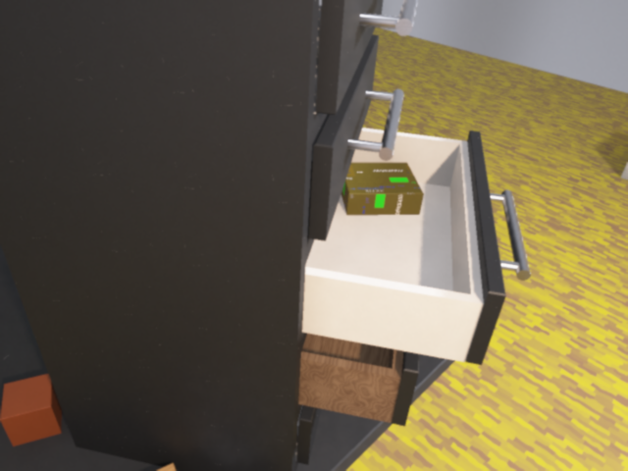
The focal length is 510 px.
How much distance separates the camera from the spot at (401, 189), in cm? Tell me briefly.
I'd say 54.0 cm.
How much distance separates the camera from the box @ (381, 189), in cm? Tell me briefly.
I'd say 53.8 cm.
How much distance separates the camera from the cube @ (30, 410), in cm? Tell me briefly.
I'd say 51.0 cm.
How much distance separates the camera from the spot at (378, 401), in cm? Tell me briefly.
I'd say 43.5 cm.
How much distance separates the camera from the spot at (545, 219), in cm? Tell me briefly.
I'd say 248.8 cm.
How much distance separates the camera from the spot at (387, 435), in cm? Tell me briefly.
I'd say 147.6 cm.
